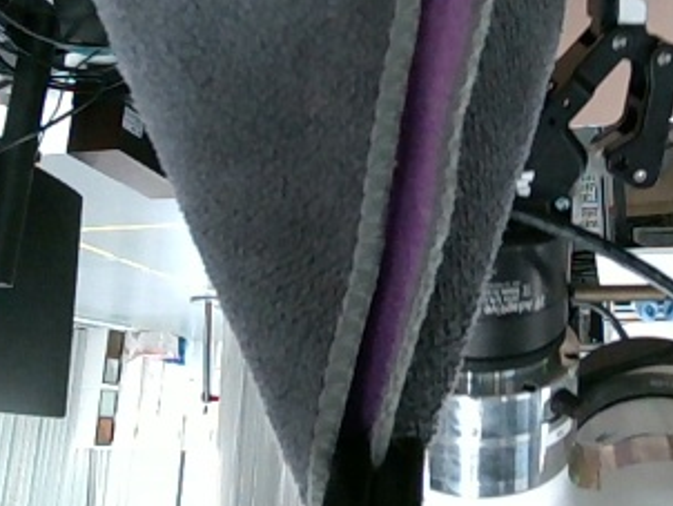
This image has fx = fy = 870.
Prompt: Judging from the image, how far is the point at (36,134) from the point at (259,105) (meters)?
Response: Looks like 0.862 meters.

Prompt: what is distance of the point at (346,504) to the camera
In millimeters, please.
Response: 138 millimeters, roughly.

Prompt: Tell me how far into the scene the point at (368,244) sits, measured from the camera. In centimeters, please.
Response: Somewhere near 14.6 centimeters.

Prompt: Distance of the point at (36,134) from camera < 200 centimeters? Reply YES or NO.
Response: YES

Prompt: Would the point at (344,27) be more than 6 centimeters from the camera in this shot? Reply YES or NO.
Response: YES

